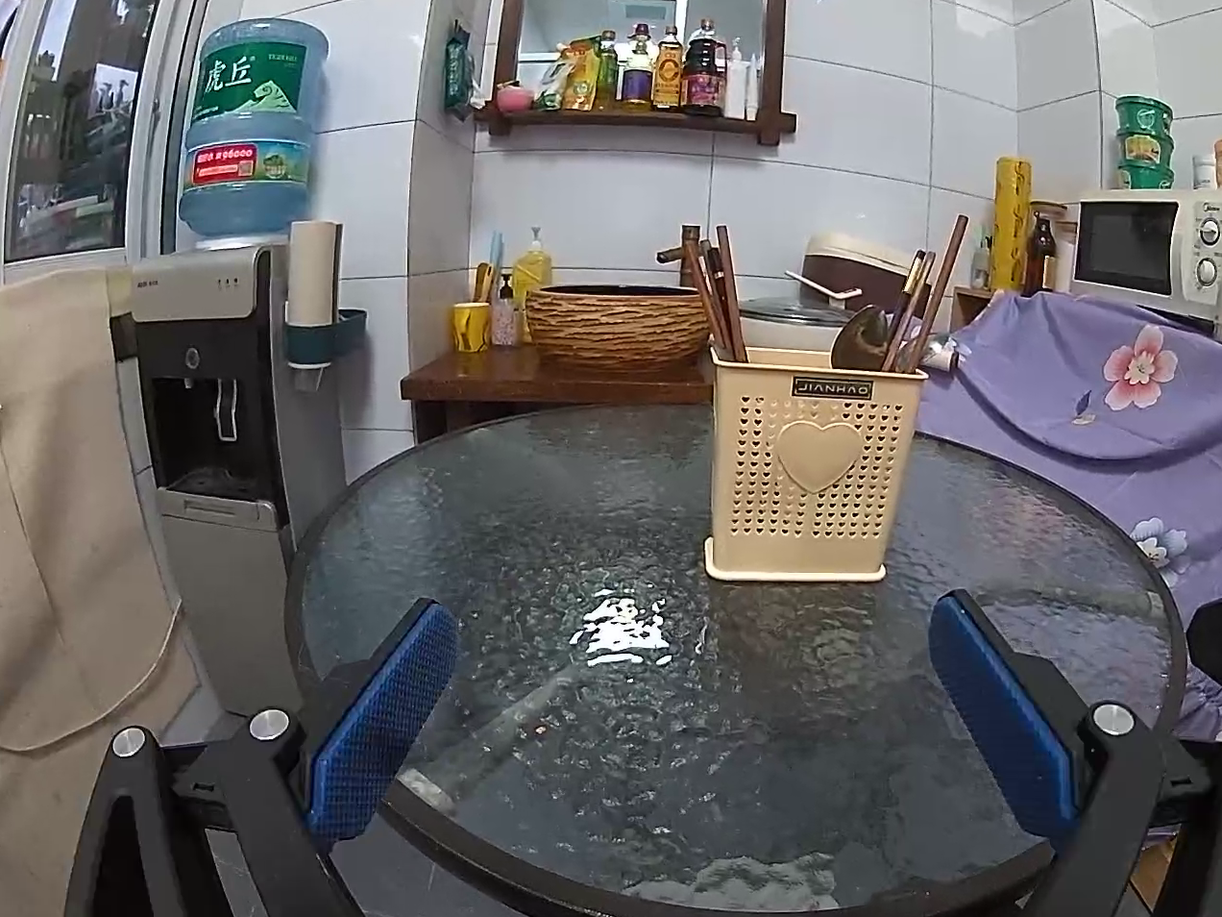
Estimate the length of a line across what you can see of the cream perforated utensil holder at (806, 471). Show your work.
True size ≈ 13.0 cm
Opposite edges: (713, 463), (902, 471)
Size in the image = √((902 - 713)² + (471 - 463)²) = 189 px
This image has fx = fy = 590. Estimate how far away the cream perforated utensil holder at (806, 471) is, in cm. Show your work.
Depth = focal length × true size / size in the image = 590 × 13.0 / 189 = 40.6 cm
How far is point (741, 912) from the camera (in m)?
0.161
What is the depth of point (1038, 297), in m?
1.122
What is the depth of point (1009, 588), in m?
0.401
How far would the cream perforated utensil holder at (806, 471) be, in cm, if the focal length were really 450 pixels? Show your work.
Depth = focal length × true size / size in the image = 450 × 13.0 / 189 = 31.0 cm
